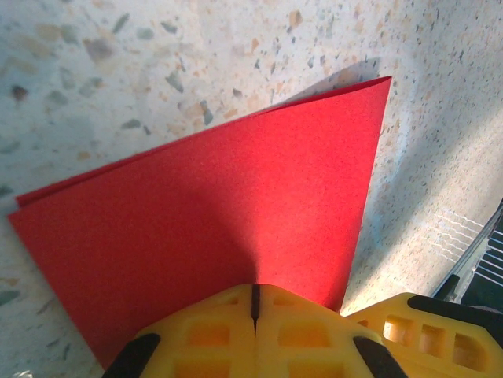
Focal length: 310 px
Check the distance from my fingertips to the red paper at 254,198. 37 mm
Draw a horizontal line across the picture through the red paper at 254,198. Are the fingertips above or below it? below
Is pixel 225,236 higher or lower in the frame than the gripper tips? higher
